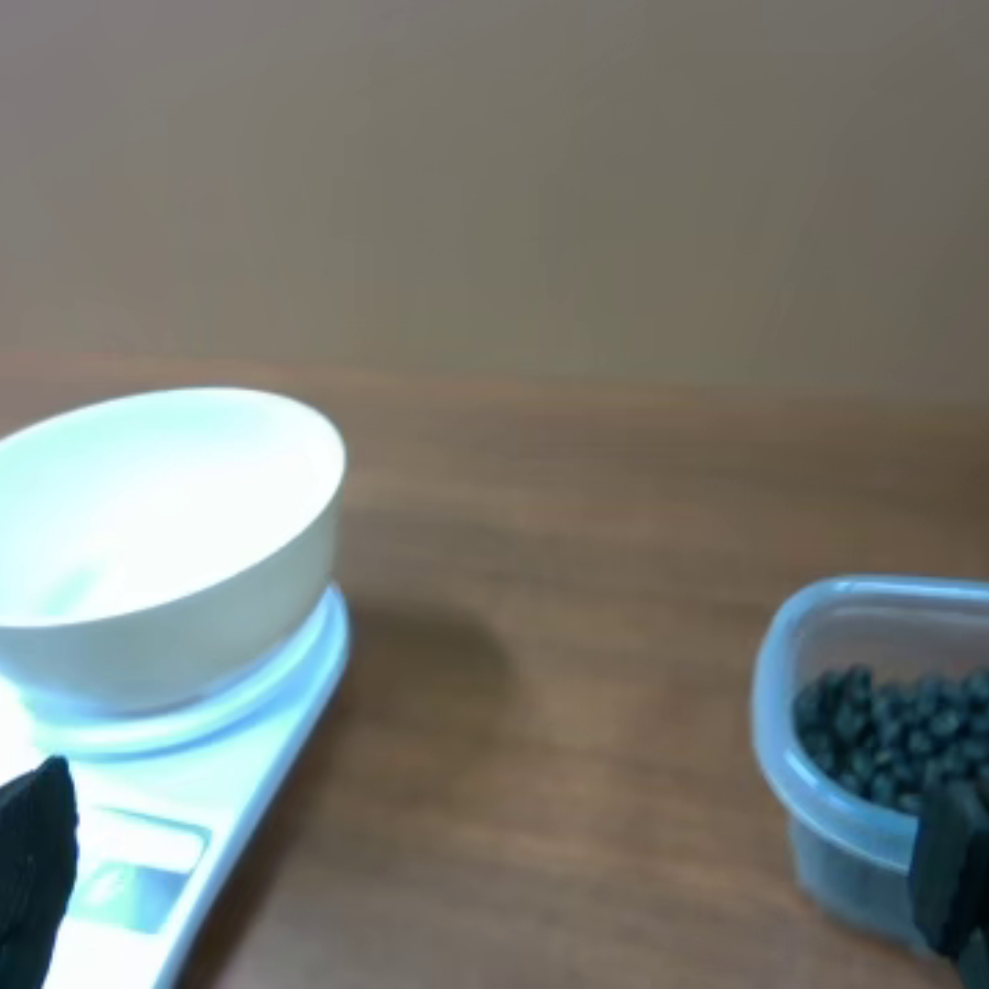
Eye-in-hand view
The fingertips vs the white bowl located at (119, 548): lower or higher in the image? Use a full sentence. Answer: In the image, the fingertips appear lower than the white bowl located at (119, 548).
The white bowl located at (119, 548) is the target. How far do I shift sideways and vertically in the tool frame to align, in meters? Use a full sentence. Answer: In the tool frame, pointing the fingers straight at the white bowl located at (119, 548) calls for a shift of 0.183 meters left and 0.123 meters down.
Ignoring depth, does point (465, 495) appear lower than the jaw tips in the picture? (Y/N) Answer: N.
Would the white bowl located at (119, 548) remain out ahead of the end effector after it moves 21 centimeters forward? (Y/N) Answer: Y
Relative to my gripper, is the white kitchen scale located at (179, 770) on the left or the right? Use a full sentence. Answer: The white kitchen scale located at (179, 770) is positioned to the gripper's left.
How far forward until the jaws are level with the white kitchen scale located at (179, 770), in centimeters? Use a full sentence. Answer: Along where the gripper points, the separation between its tips and the white kitchen scale located at (179, 770) is 18.4 centimeters.
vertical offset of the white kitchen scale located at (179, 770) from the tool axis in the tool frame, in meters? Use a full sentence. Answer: The gripper's vertical error to the white kitchen scale located at (179, 770), expressed in its own frame, is 0.159 meters down.
